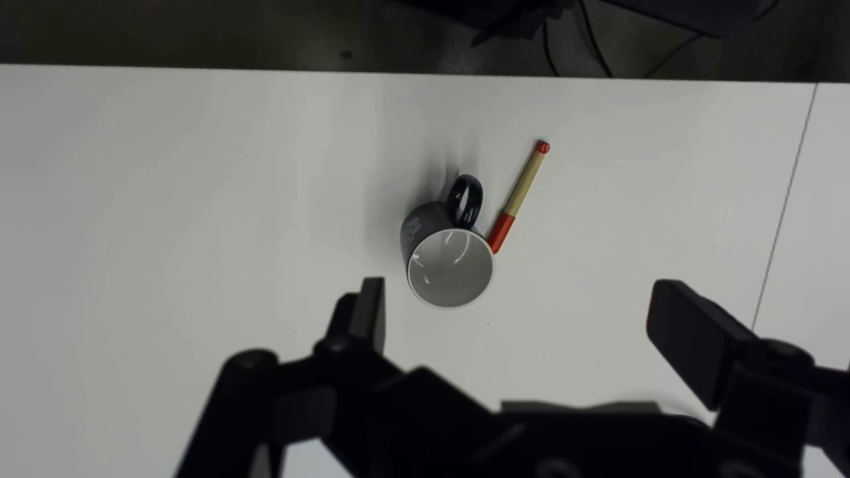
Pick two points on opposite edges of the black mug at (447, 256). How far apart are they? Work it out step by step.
Physical span ≈ 11.5 cm
Endpoints: (439, 201), (456, 307)
Apparent span = √((456 − 439)² + (307 − 201)²) = 107 px
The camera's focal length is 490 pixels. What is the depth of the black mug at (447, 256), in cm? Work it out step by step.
Distance = focal length × physical span / apparent span = 490 × 11.5 / 107 = 52.7 cm
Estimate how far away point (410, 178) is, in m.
0.536
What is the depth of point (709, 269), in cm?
59.7
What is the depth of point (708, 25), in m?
0.483
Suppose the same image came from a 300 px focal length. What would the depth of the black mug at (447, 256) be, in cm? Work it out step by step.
Distance = focal length × physical span / apparent span = 300 × 11.5 / 107 = 32.2 cm
